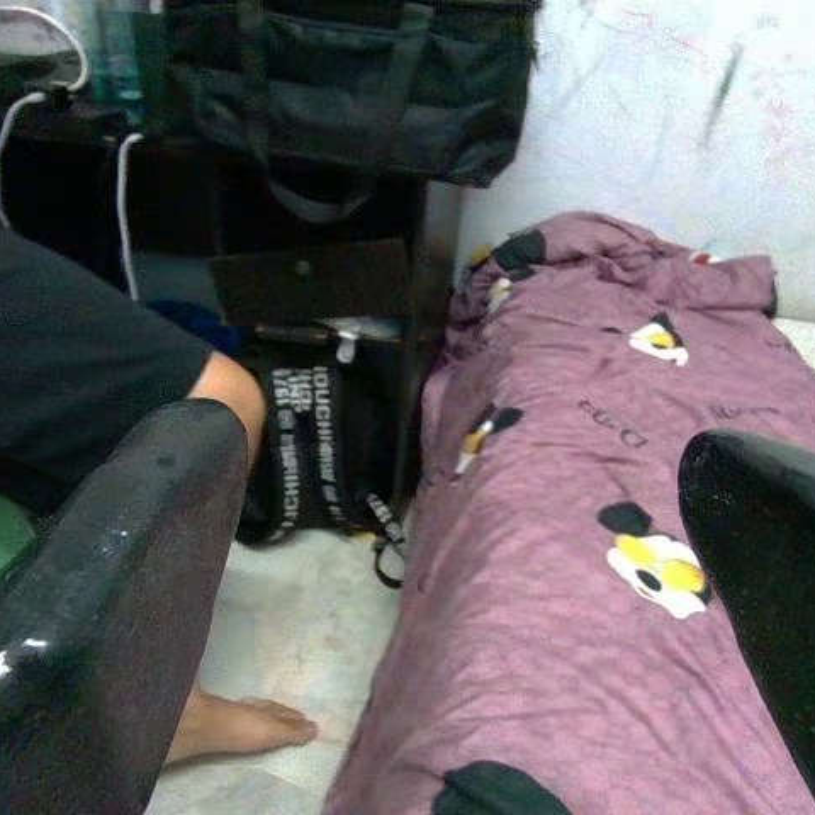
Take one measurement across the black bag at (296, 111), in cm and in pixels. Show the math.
True size: about 43.9 cm
Endpoints: (168, 111), (523, 111)
Apparent size = 523 - 168 = 355 px
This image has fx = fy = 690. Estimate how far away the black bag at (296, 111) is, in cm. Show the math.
Depth = focal length * true size / apparent size = 690 * 43.9 / 355 = 85.3 cm
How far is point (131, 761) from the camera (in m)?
0.067
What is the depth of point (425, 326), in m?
1.051
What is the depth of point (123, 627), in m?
0.061
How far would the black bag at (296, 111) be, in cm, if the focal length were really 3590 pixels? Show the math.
Depth = focal length * true size / apparent size = 3590 * 43.9 / 355 = 443.9 cm
